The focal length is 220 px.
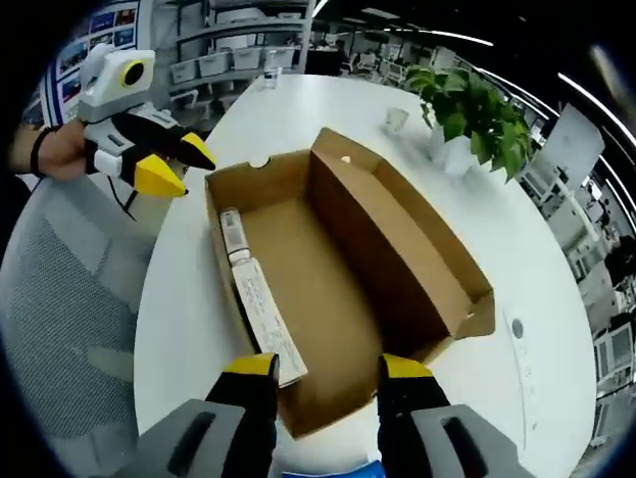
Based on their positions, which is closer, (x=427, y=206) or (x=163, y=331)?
(x=163, y=331)

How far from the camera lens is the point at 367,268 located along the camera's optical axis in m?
0.250

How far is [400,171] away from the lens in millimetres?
453

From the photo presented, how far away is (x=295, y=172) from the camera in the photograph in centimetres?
30.8

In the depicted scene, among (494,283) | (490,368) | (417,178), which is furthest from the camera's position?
(417,178)

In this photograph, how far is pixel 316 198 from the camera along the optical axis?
0.322 metres

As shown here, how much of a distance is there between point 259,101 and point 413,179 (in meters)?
0.632

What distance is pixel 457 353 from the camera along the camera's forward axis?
21.5 cm

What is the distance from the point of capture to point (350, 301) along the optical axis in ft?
0.819

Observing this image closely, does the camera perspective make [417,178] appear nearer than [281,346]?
No

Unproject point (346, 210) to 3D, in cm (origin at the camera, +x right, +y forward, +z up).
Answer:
(3.4, 25.8, 3.4)

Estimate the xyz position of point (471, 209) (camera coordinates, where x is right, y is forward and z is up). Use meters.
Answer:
(0.356, 0.412, 0.075)

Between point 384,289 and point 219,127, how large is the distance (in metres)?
0.607

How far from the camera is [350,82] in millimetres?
1114

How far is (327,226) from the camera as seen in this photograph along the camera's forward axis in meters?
0.316

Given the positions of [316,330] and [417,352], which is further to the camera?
[316,330]

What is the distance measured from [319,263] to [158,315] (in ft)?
0.745

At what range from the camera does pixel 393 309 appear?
217 millimetres

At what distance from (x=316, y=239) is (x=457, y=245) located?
0.696 feet

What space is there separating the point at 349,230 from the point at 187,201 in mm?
287

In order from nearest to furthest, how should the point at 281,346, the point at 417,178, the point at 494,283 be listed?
1. the point at 281,346
2. the point at 494,283
3. the point at 417,178

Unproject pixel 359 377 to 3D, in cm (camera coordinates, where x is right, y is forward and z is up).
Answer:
(4.4, 19.4, -14.7)

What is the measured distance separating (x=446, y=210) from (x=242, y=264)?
398 mm
